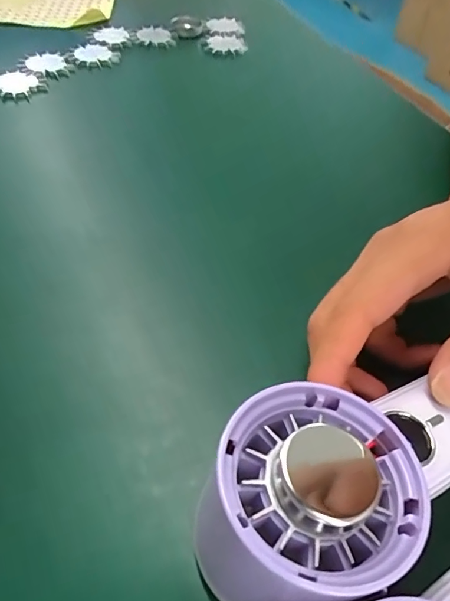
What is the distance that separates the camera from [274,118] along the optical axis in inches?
27.27

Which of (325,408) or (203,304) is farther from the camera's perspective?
(203,304)

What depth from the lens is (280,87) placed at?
2.151 feet

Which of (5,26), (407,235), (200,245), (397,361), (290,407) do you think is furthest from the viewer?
(200,245)

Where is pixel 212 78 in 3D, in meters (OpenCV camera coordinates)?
(-0.012, -0.264, 0.573)

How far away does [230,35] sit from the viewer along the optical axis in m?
0.479

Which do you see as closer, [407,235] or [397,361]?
[407,235]

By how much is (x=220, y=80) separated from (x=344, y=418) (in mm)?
541

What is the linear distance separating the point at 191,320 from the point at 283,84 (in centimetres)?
45.7

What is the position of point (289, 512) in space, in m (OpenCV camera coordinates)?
(0.019, 0.061, 0.118)

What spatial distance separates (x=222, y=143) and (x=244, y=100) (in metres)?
0.067

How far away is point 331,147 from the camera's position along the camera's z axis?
0.784m

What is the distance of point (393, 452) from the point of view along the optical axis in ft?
0.442

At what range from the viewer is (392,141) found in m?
0.831

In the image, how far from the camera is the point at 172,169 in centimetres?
67.5

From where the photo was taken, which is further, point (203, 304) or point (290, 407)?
point (203, 304)

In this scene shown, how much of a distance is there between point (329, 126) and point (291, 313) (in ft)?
1.275

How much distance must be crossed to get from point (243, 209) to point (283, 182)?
82 mm

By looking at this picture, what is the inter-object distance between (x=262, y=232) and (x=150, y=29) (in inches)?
17.04

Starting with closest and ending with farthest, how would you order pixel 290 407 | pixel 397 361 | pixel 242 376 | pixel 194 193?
pixel 290 407
pixel 397 361
pixel 194 193
pixel 242 376

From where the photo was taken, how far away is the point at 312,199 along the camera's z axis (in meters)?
0.835

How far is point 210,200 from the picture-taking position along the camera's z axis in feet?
2.505

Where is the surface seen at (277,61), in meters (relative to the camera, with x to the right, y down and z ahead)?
(0.073, -0.310, 0.623)
